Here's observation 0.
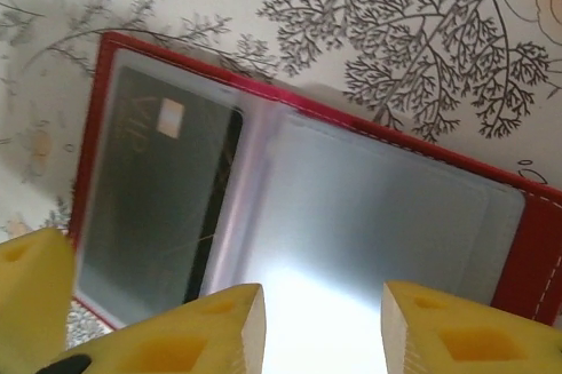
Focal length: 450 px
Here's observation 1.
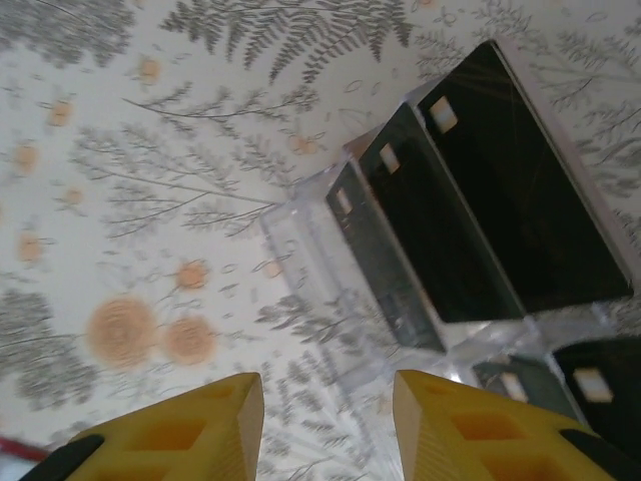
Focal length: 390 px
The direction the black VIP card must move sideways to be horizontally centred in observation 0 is right.
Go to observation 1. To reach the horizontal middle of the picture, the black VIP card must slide left.
